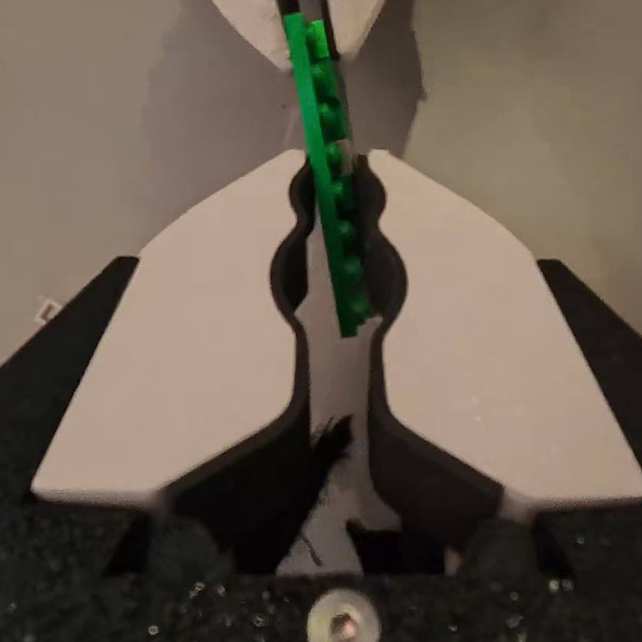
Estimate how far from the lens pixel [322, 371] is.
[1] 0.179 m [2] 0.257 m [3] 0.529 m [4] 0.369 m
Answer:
[1] 0.179 m
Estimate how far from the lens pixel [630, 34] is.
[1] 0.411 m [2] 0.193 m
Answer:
[2] 0.193 m
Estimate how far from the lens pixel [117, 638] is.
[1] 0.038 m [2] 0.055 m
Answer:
[2] 0.055 m
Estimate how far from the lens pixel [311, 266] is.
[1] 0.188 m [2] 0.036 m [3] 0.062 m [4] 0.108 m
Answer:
[1] 0.188 m
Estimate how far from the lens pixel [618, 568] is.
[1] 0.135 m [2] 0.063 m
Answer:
[2] 0.063 m
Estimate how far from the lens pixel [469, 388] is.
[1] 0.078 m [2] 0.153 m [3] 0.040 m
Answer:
[1] 0.078 m
